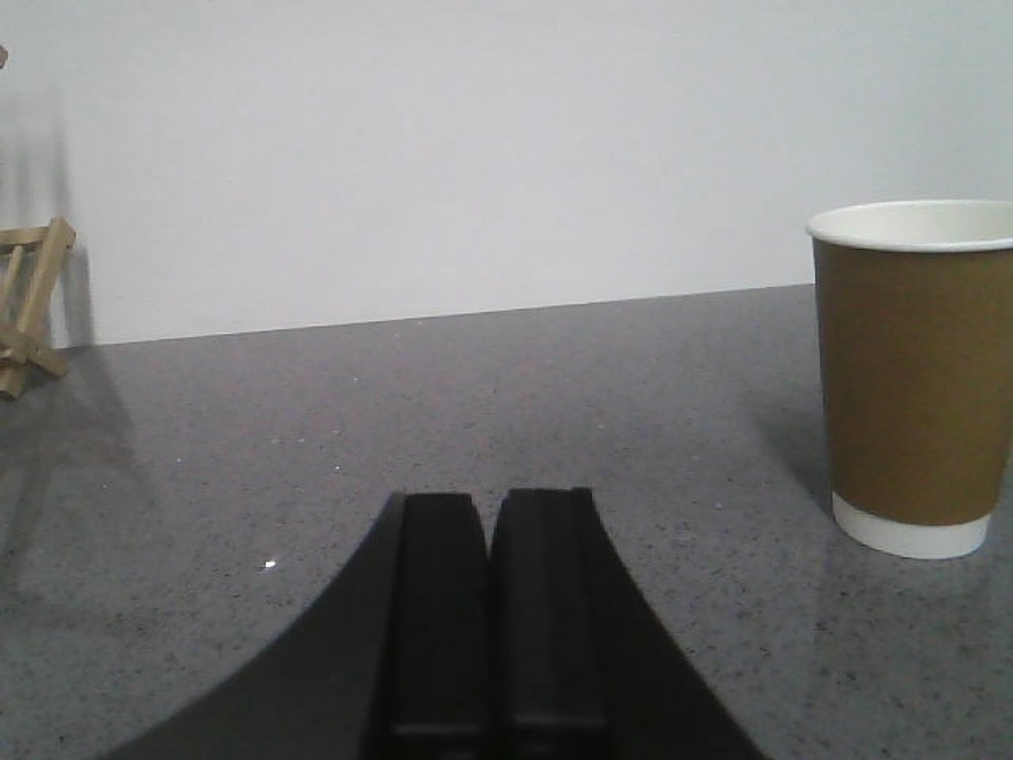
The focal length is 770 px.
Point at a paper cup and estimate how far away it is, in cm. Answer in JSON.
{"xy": [917, 379], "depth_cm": 28.1}
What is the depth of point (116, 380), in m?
0.634
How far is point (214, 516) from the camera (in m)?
0.399
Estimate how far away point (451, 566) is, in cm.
9.5
